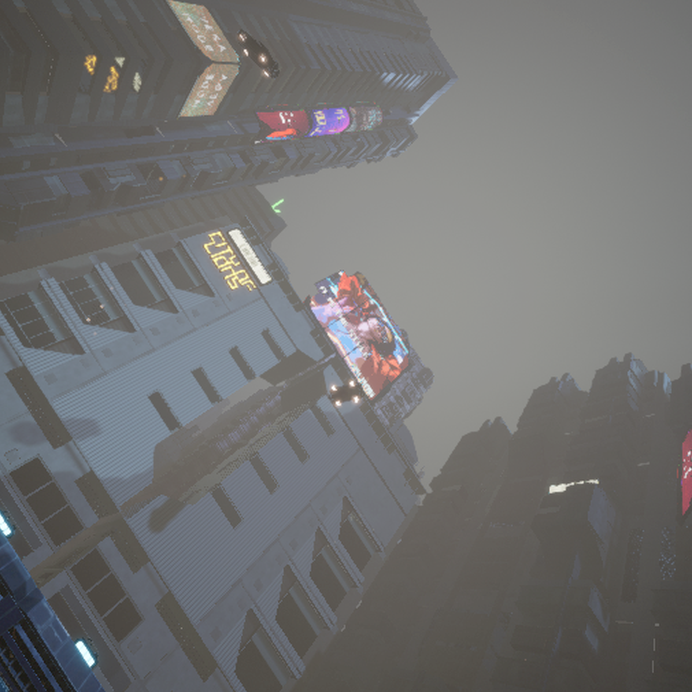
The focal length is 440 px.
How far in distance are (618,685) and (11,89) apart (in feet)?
236

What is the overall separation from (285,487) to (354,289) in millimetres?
36186

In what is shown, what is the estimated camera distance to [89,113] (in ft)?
142

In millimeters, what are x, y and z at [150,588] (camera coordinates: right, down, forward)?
(-18525, 22671, 40657)

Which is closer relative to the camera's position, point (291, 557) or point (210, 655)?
point (210, 655)

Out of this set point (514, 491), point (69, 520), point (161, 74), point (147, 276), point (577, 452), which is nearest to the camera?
point (69, 520)

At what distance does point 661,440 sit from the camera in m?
62.5

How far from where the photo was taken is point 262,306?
203 ft

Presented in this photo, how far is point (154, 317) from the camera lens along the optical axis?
165 ft

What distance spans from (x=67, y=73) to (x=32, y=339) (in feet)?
83.2

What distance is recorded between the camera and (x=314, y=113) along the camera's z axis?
244 ft

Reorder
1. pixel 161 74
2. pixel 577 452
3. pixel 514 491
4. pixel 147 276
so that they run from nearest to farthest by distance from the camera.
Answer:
pixel 161 74 → pixel 147 276 → pixel 577 452 → pixel 514 491

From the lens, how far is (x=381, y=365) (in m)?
73.5

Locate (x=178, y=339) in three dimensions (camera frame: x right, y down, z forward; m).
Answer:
(-20.31, -0.89, 51.39)

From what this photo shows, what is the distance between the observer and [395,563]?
63.9 meters

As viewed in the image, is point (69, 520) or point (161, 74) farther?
point (161, 74)

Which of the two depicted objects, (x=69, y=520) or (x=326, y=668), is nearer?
(x=69, y=520)

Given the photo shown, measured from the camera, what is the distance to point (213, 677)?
41.6 metres

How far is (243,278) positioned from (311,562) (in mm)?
37623

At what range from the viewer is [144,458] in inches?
1741

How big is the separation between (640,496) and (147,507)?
2202 inches

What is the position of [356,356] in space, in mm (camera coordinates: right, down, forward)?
(1427, 1624, 70308)

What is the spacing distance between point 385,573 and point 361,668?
1344cm
